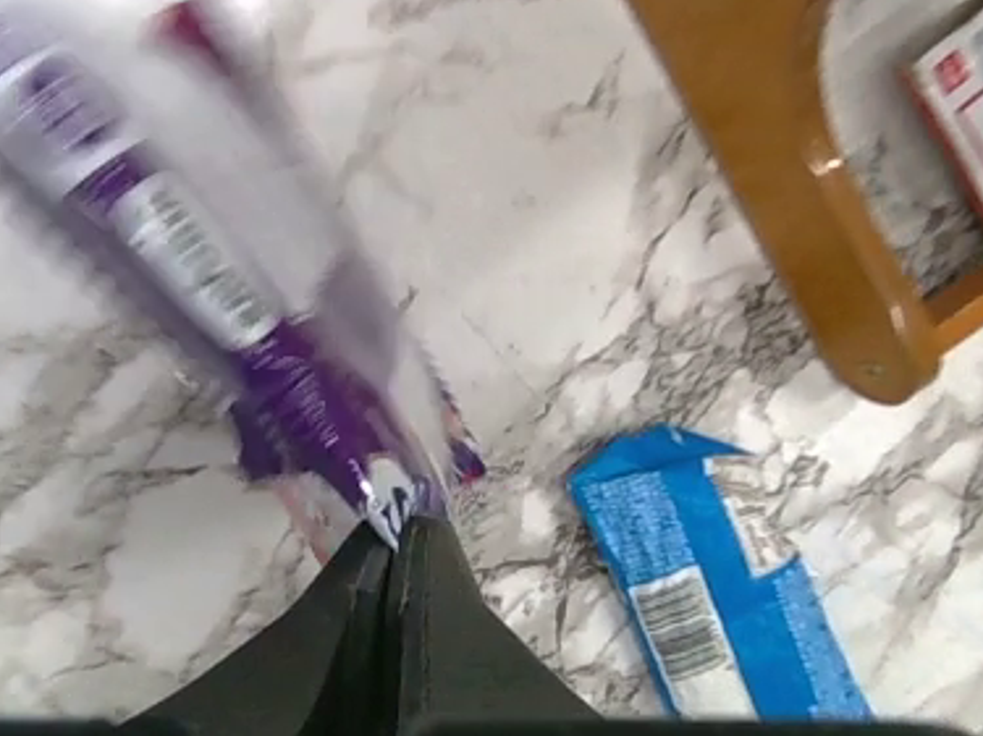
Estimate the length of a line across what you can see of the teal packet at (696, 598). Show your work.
Actual size ≈ 5.0 cm
Endpoints: (636, 626), (796, 553)
Size in pixels = √((796 - 636)² + (626 - 553)²) = 176 px
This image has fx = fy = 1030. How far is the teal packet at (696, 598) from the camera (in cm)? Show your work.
Depth = focal length · actual size / size in pixels = 1030 · 5.0 / 176 = 29.3 cm
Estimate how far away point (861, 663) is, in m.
0.324
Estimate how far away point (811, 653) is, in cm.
29.5
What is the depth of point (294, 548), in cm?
28.2
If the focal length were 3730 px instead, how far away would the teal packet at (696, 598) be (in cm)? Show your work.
Depth = focal length · actual size / size in pixels = 3730 · 5.0 / 176 = 106.0 cm
